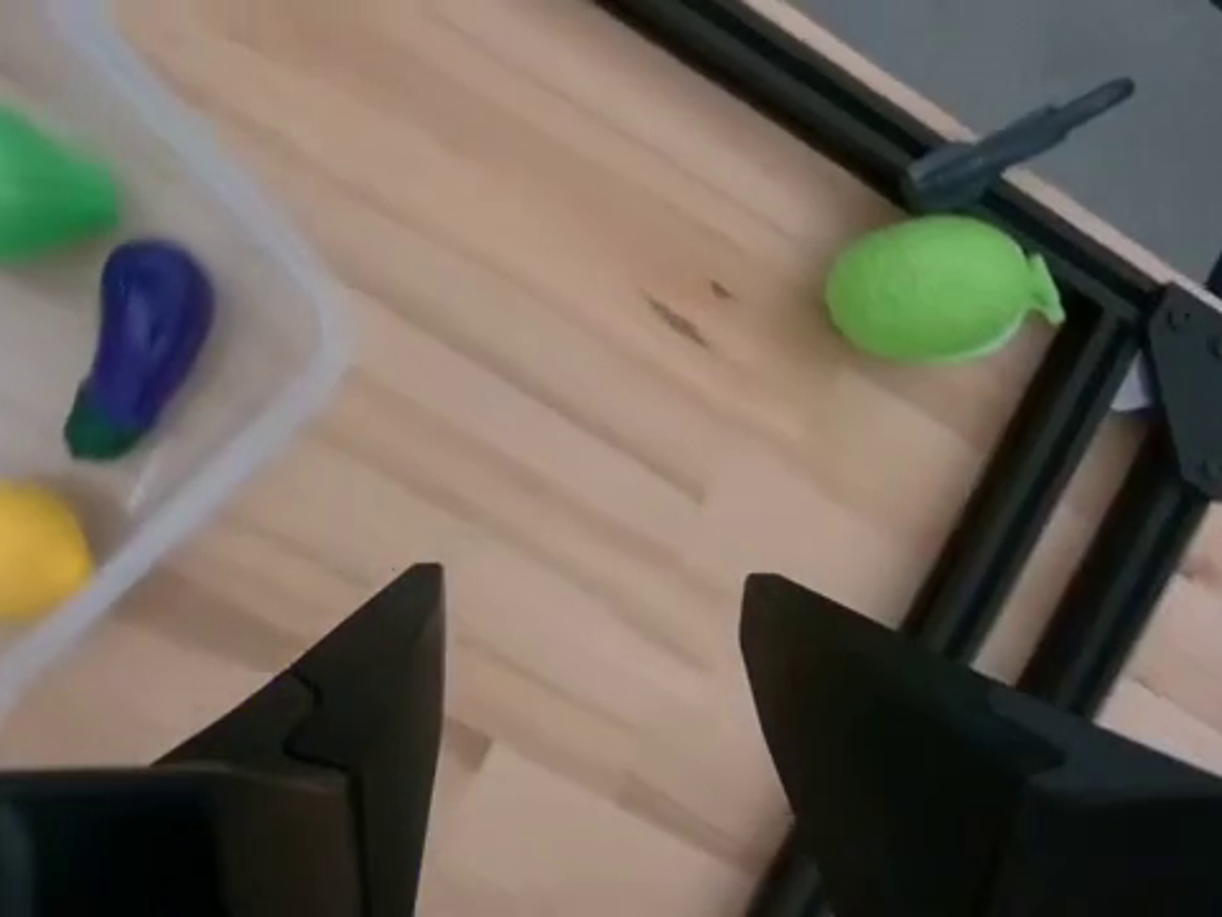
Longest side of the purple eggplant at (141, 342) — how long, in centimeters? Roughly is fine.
7 cm
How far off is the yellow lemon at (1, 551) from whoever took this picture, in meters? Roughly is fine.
0.24 m
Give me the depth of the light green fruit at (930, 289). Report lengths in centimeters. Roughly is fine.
28 cm
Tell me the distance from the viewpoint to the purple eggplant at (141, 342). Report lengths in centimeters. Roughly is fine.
25 cm
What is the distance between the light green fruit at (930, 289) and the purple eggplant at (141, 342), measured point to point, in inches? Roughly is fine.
10 in
